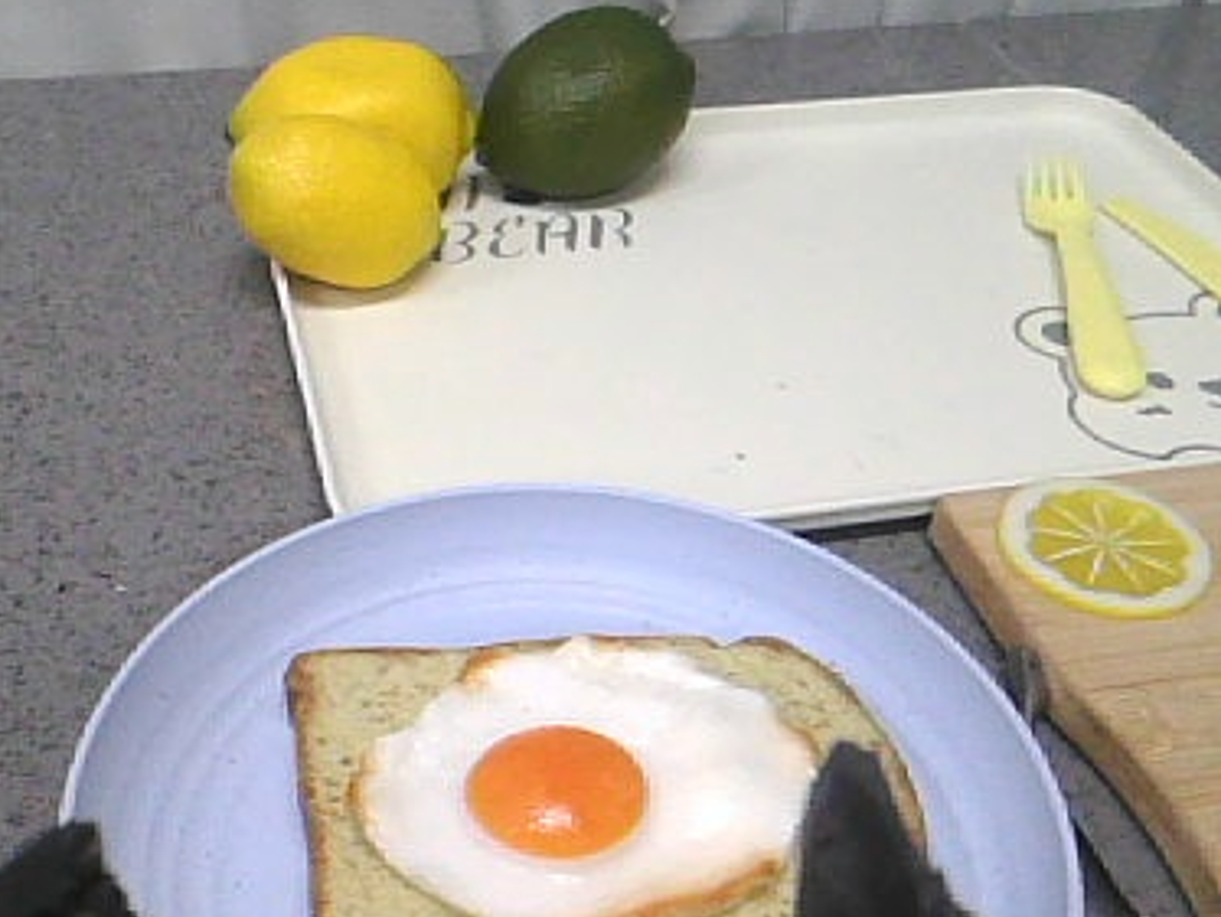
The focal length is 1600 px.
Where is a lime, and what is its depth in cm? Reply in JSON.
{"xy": [582, 106], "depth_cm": 59.0}
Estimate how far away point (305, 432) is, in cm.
51.2
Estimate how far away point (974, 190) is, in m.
0.65
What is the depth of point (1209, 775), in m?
0.39
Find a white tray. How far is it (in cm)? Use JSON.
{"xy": [794, 334], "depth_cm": 56.2}
